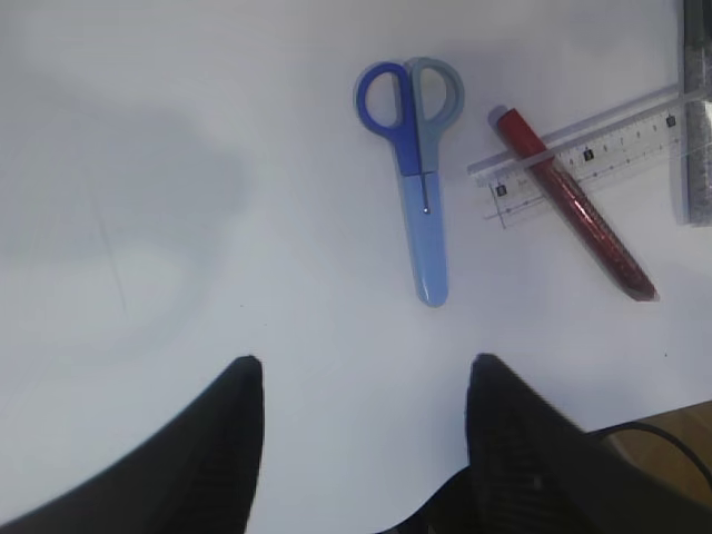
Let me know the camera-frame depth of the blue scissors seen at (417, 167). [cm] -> about 27 cm
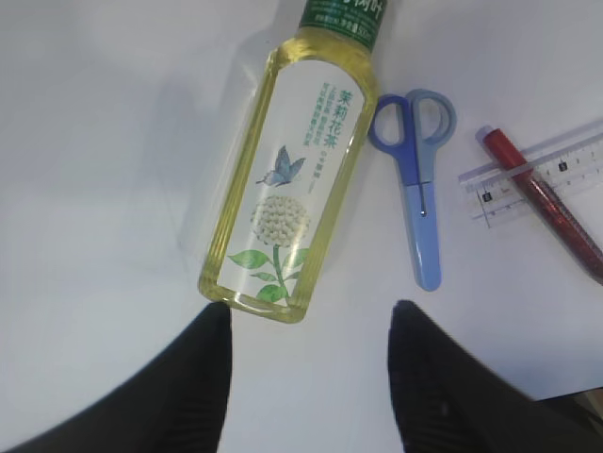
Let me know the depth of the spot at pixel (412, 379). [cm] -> about 10 cm
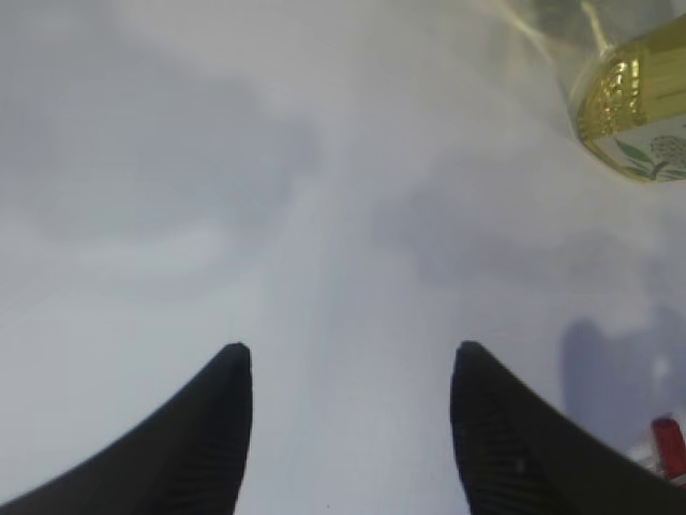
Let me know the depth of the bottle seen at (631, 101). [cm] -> about 23 cm
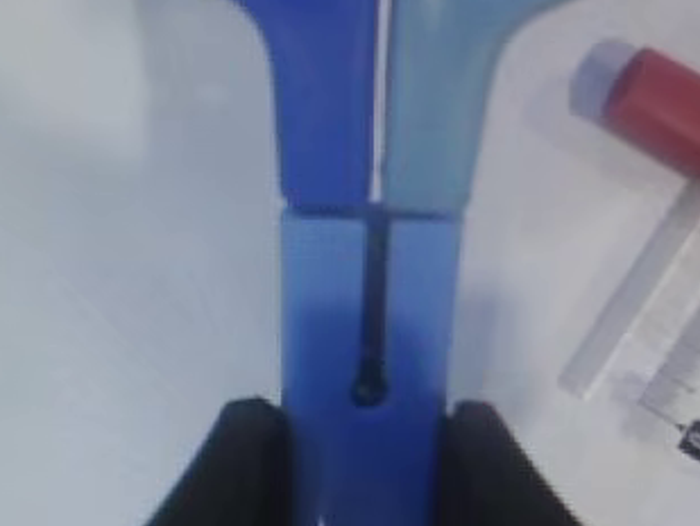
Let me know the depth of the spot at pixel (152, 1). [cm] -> about 15 cm
